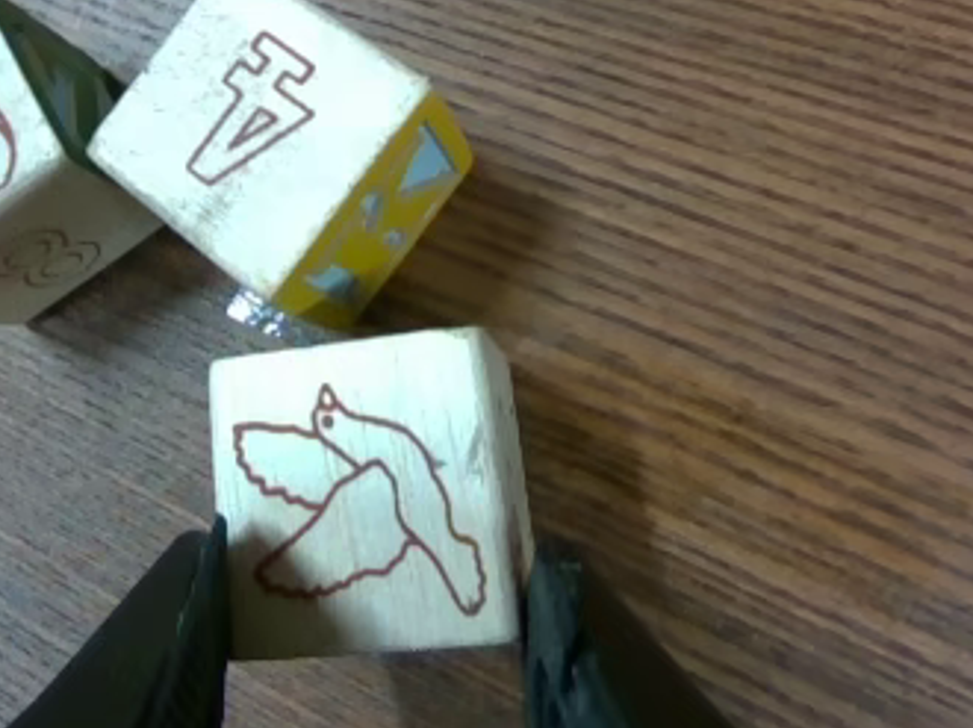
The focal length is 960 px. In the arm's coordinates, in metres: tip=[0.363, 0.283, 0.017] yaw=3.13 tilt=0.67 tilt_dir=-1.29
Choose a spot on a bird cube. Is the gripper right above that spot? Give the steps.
Bird cube: pixel (367, 437)
Spot straight below the gripper: (378, 581)
Error right in the picture ≈ -0.001 m
Error up in the picture ≈ 0.014 m
Picture right, in the arm's axes = (cos(yaw), sin(yaw)) = (cos(3.13), sin(3.13)) = (-1.000, 0.012)
Picture up, in the arm's axes = (-sin(yaw), cos(yaw)) = (-0.012, -1.000)
Move = error right * picture right + error up * picture up = -0.001 * (-1.000, 0.012) + 0.014 * (-0.012, -1.000) = (0.001, -0.014) m
Goal = tip + move = (0.363, 0.283) + (0.001, -0.014) = (0.364, 0.269) m
Distance to move = sqrt(0.001^2 + (-0.014)^2) = 0.014 m
Lined up (within 0.02 m)? 0.014 < 0.02, so yes
